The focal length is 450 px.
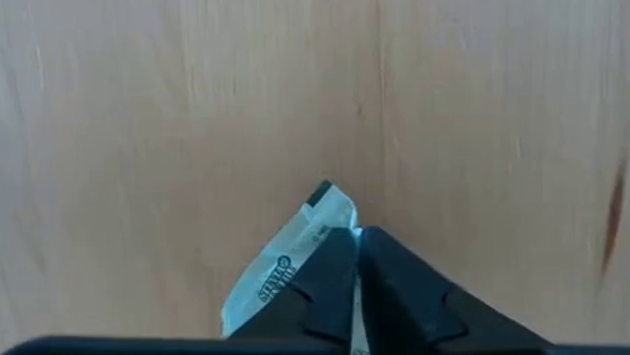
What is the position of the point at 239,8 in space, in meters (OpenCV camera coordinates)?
(-0.016, -0.035, 0.091)

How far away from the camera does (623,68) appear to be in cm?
8.7

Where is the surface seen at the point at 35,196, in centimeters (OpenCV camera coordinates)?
(-6.7, 0.5, 10.4)

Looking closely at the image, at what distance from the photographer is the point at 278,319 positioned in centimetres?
6.3

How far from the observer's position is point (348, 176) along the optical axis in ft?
0.316

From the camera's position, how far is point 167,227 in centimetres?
10.3

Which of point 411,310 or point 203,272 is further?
point 203,272

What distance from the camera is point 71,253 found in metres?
0.107

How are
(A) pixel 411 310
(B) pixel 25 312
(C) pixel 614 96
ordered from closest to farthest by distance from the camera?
1. (A) pixel 411 310
2. (C) pixel 614 96
3. (B) pixel 25 312

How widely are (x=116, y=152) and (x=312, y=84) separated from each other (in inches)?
1.87

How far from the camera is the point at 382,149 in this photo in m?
0.095

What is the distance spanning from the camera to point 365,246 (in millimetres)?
95

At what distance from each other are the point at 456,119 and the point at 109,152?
0.076m

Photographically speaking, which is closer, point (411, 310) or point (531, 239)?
point (411, 310)

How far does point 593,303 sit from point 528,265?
0.016 m

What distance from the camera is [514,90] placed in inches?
3.53

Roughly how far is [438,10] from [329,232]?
0.051m

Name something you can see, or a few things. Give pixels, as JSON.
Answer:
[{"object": "green-and-white sachet", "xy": [292, 267]}]
